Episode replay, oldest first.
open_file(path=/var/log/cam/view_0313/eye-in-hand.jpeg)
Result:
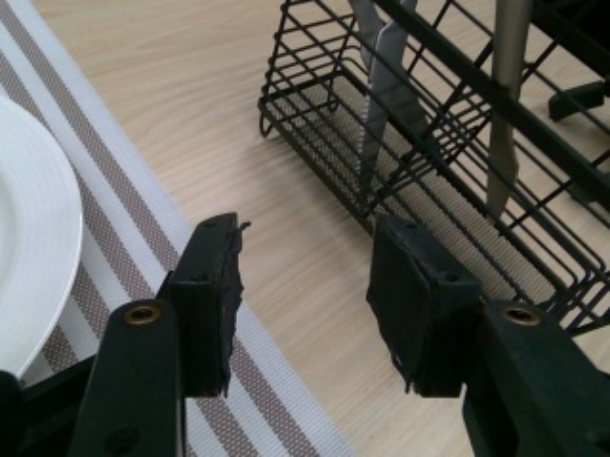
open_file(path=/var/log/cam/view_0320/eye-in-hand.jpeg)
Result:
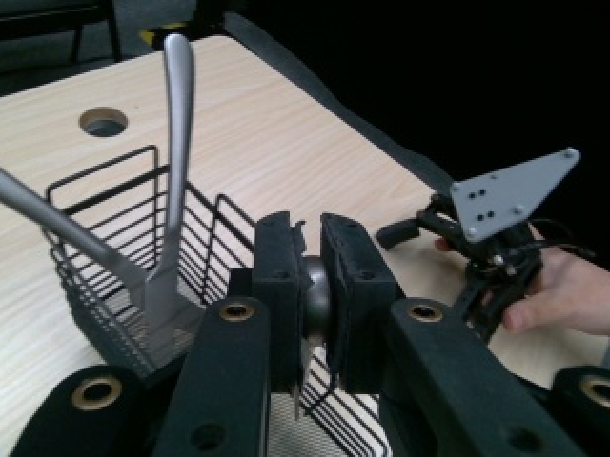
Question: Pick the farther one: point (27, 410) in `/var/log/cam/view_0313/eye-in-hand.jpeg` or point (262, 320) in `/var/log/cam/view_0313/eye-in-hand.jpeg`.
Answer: I think point (262, 320) in `/var/log/cam/view_0313/eye-in-hand.jpeg`.

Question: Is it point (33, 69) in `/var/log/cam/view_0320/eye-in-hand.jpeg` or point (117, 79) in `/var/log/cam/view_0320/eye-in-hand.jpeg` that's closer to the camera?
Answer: Looks like point (117, 79) in `/var/log/cam/view_0320/eye-in-hand.jpeg`.

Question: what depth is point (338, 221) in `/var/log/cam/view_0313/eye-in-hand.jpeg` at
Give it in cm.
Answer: Close to 26.6 cm.

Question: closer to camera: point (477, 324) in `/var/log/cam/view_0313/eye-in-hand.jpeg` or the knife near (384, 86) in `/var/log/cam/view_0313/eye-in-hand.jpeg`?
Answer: Should be point (477, 324) in `/var/log/cam/view_0313/eye-in-hand.jpeg`.

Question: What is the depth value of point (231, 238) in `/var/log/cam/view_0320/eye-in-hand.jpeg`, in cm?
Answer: Point (231, 238) in `/var/log/cam/view_0320/eye-in-hand.jpeg` sits about 38.4 cm away.

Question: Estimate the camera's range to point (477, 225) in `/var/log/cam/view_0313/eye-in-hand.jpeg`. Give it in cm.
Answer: Roughly 29.7 cm.

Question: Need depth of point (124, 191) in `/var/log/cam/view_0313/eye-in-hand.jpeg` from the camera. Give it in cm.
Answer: Estimated at 23.3 cm.

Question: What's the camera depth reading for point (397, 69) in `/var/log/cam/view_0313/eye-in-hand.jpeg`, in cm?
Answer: Around 22.2 cm.

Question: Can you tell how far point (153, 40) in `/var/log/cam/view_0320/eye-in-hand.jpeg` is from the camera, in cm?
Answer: The camera is 160.8 cm from point (153, 40) in `/var/log/cam/view_0320/eye-in-hand.jpeg`.

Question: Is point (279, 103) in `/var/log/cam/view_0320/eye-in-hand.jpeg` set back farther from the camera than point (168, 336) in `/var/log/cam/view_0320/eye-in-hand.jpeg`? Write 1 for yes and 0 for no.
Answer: 1

